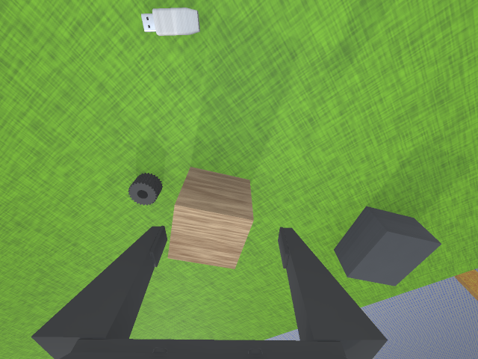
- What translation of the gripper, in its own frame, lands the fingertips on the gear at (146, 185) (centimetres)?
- left by 5.8 cm / up by 1.9 cm / forward by 3.0 cm
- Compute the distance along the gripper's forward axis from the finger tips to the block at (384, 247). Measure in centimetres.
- ~1.5 cm
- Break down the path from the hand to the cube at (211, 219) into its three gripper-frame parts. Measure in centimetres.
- left by 0.6 cm / up by 1.6 cm / back by 0.4 cm
